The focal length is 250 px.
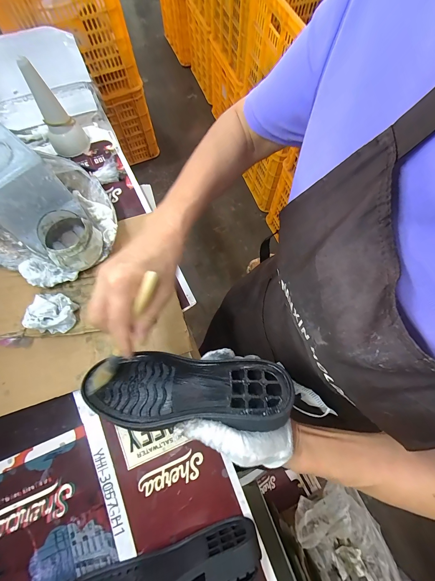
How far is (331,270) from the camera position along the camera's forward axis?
19.3 cm

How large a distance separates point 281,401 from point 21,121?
2.501 feet

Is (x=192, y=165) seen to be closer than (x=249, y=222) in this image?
Yes

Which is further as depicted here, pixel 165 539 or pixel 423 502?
pixel 165 539

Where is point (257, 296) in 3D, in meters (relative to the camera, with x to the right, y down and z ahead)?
(0.067, 0.010, 0.421)

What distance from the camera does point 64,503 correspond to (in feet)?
1.060

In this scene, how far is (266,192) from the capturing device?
1.272 meters

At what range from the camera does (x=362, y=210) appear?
0.179m

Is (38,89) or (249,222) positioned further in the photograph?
(249,222)

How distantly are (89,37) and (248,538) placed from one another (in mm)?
1463

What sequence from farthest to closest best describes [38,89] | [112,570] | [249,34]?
[249,34]
[38,89]
[112,570]

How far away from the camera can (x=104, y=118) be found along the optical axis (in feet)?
1.785

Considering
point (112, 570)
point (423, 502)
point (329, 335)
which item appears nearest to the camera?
point (329, 335)

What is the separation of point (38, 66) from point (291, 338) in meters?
0.998

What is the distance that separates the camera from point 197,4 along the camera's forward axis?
4.273ft

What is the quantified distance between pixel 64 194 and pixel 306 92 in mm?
349

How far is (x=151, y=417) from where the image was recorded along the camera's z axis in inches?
9.03

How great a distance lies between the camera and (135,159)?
1.492 metres

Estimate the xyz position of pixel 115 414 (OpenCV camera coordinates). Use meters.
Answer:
(-0.096, 0.117, 0.235)

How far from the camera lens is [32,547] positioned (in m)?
0.309

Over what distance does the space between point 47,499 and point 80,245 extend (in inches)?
13.30

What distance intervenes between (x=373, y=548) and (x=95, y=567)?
0.902 m

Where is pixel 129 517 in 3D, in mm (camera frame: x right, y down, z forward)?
(-113, 291, 321)
